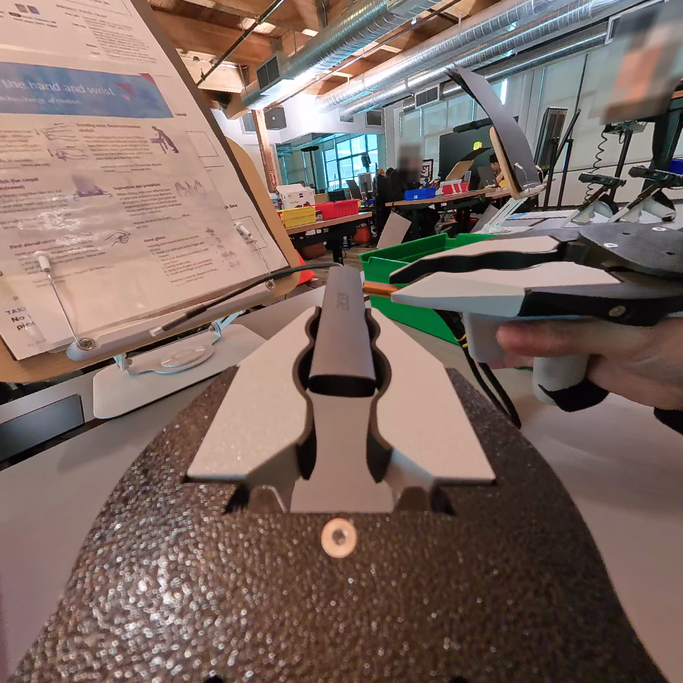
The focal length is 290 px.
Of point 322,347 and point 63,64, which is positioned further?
point 63,64

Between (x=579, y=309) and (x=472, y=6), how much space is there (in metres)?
7.023

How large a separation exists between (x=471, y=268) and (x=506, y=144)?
3.355ft

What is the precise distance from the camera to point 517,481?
0.063 m

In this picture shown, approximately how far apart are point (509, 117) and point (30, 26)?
4.175ft

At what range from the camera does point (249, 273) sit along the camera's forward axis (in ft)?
1.189

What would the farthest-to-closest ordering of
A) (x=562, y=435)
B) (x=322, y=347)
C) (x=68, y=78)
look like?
(x=68, y=78) → (x=562, y=435) → (x=322, y=347)

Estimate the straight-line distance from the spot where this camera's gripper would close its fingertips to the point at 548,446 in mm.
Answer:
199

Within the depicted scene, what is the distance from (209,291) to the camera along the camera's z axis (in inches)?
12.88

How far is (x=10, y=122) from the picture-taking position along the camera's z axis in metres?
0.264

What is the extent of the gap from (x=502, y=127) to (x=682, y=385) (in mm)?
1107

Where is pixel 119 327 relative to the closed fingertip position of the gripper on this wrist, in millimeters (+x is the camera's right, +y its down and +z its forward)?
(-205, 1, 112)

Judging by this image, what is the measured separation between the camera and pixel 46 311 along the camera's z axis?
24.4 centimetres

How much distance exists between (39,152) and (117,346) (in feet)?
0.655

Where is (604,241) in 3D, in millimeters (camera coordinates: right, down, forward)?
(145, -55, 158)

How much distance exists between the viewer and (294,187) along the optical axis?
8.012 ft

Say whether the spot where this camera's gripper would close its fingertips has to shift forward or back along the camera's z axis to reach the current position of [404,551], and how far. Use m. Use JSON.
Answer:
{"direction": "back", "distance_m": 0.104}

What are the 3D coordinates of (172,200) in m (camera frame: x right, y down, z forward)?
(-0.196, -0.163, 0.333)

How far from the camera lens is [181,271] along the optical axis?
319 millimetres

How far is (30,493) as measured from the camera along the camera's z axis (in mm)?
246

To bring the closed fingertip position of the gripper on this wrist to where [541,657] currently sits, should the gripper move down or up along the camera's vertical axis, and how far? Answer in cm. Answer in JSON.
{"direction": "down", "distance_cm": 5.7}

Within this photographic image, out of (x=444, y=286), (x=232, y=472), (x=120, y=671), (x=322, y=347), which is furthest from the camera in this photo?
(x=444, y=286)

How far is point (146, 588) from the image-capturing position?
4.4 cm

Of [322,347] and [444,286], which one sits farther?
[444,286]

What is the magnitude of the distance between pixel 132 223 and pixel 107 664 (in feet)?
1.205

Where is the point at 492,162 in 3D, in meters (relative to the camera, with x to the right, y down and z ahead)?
(2.157, -2.563, 4.093)

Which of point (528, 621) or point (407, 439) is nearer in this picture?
point (528, 621)
